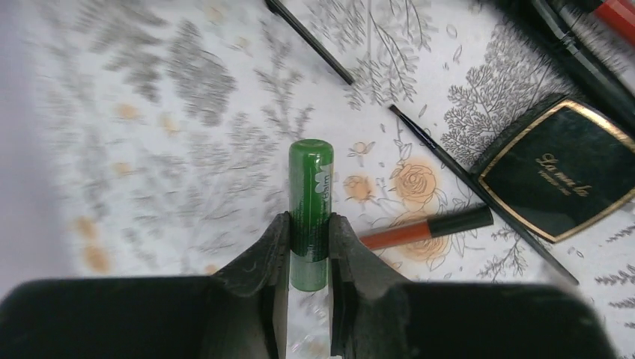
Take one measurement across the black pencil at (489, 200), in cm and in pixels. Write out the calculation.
Physical size: about 16.6 cm
Endpoints: (391, 105), (576, 284)
Size in the image = sqrt((576 - 391)^2 + (284 - 105)^2) = 257 px
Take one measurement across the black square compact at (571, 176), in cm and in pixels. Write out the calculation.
Physical size: about 6.8 cm
Endpoints: (509, 126), (612, 210)
Size in the image = sqrt((612 - 509)^2 + (210 - 126)^2) = 133 px
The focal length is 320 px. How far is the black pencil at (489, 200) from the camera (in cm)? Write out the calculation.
Distance = focal length * physical size / size in the image = 320 * 16.6 / 257 = 20.7 cm
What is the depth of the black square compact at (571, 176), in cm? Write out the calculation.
Distance = focal length * physical size / size in the image = 320 * 6.8 / 133 = 16.4 cm
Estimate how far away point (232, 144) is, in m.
0.25
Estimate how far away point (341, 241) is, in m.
0.10
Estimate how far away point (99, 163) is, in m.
0.31
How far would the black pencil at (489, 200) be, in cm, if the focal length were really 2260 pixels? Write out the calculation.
Distance = focal length * physical size / size in the image = 2260 * 16.6 / 257 = 146.0 cm
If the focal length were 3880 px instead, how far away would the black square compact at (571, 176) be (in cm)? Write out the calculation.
Distance = focal length * physical size / size in the image = 3880 * 6.8 / 133 = 198.4 cm
